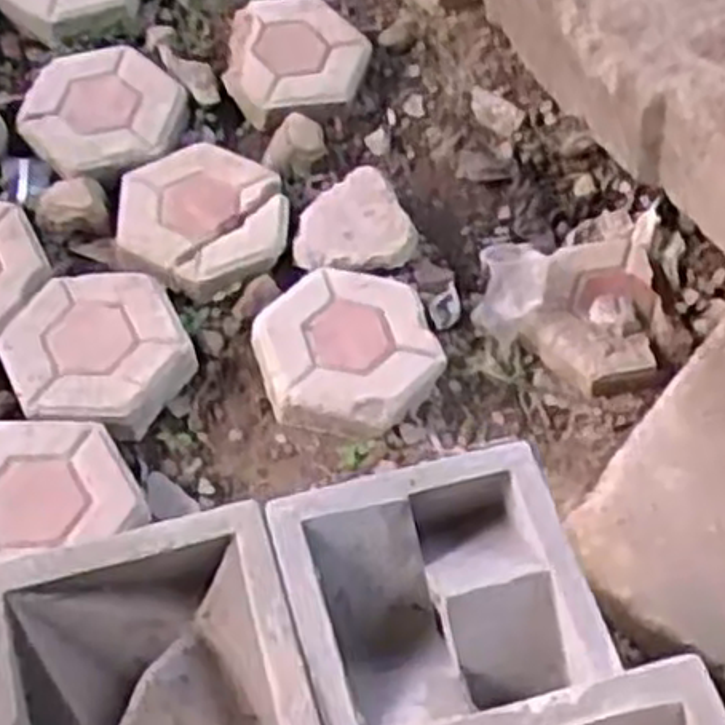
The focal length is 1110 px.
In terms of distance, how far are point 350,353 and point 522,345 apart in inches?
8.81

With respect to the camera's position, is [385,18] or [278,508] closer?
[278,508]

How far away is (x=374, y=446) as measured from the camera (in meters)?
1.223

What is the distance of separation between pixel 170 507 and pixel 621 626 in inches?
18.70

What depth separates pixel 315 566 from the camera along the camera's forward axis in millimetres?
748

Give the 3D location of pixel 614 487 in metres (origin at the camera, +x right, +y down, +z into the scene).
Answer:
(0.255, 0.127, 1.123)

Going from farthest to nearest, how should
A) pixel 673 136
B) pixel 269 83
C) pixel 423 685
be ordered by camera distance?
pixel 269 83 → pixel 673 136 → pixel 423 685

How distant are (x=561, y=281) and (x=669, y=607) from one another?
1.492 feet

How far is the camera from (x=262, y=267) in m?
1.316

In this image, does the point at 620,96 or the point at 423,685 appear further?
the point at 620,96

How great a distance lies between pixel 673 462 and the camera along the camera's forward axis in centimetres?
114.4

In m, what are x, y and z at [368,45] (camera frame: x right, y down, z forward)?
(0.008, -0.432, 1.513)

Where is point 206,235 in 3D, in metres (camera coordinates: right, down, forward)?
(-0.184, -0.150, 1.305)

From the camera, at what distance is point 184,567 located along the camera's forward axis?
2.498ft

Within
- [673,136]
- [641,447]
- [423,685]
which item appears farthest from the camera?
[673,136]

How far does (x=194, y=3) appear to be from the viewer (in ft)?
4.996

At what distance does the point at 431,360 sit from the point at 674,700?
680mm

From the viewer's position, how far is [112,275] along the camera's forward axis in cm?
126.7

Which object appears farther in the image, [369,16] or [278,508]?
[369,16]

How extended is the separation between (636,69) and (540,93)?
19.0 centimetres

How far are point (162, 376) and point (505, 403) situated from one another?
0.392 meters

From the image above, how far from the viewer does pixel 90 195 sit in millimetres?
1313

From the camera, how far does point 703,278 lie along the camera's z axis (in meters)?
1.390
